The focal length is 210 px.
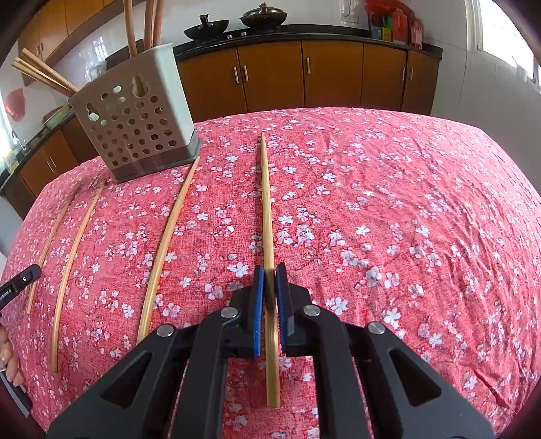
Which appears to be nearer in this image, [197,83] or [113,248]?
[113,248]

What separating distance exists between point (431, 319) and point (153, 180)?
295 millimetres

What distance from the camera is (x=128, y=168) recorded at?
21.8cm

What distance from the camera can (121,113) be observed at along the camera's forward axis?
0.524 ft

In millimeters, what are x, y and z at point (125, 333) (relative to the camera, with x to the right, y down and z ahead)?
(-103, 81, 106)

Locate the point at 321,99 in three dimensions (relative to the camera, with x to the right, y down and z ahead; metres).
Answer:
(0.342, -0.799, 1.190)

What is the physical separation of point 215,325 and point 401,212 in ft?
0.53

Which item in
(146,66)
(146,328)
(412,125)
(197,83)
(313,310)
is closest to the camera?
(313,310)

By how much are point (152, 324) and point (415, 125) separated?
42.5cm

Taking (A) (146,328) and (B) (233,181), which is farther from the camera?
(B) (233,181)

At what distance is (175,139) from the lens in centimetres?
20.3

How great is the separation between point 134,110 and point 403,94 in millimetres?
1718

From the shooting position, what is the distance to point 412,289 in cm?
10.8

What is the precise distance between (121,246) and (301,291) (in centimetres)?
16.5

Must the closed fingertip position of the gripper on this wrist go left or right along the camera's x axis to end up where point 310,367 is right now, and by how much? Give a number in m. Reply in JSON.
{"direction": "right", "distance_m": 0.021}

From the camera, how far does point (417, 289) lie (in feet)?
0.35

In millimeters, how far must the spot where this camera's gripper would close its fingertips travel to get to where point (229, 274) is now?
28

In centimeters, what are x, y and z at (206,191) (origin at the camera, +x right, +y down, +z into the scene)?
(-6.0, -2.7, 19.1)

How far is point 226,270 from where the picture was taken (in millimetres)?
135

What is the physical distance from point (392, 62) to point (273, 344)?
164.6 cm

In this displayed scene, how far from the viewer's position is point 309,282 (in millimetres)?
124

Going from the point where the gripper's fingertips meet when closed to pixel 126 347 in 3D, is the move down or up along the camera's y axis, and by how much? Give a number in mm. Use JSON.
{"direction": "down", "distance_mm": 53}

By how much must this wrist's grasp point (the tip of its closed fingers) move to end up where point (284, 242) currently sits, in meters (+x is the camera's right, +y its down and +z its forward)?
(0.009, -0.020, 0.015)

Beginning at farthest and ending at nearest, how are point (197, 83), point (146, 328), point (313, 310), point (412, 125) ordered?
point (197, 83) → point (412, 125) → point (146, 328) → point (313, 310)

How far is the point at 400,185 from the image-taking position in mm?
172

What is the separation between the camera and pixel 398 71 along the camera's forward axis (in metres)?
0.99

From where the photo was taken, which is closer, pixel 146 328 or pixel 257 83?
pixel 146 328
